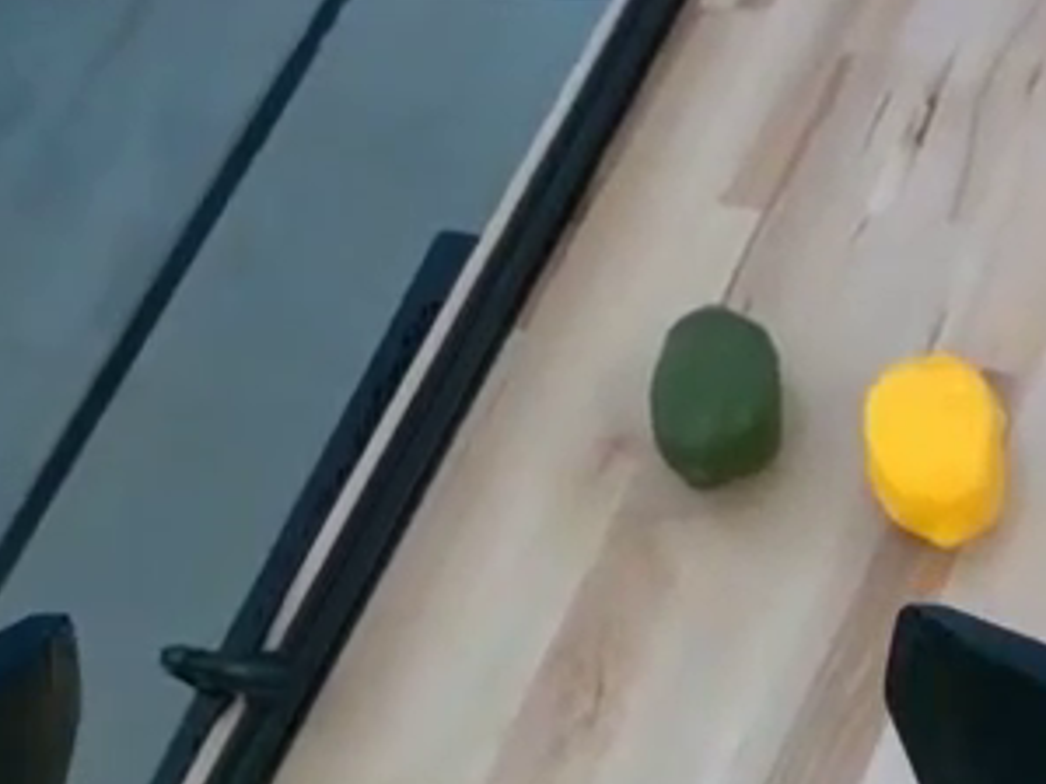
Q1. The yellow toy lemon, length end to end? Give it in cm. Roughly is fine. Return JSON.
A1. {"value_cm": 7}

